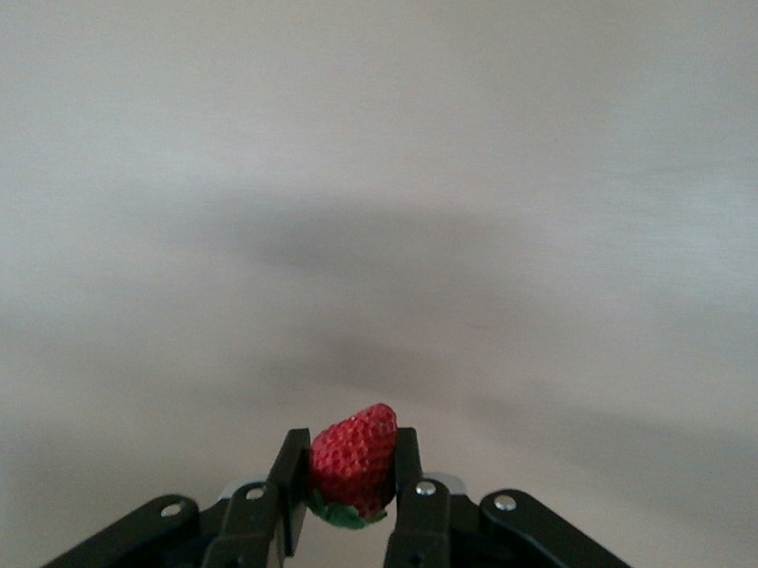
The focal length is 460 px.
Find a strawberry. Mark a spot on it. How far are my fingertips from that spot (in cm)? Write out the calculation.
Where the fingertips would meet: pixel (351, 452), depth ≈ 16.4 cm
Strawberry: pixel (352, 460), depth ≈ 14.0 cm
Ahead = object depth - fingertip depth = 14.0 - 16.4 = -2.4 cm
Right of the fingertips ≈ 0.2 cm
Down from the fingertips ≈ -0.6 cm
Distance = √(ahead² + right² + down²) = √((-2.4)² + 0.2² + (-0.6)²) = 2.5 cm
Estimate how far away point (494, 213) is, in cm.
22.8
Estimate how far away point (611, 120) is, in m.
0.21
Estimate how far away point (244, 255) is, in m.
0.27
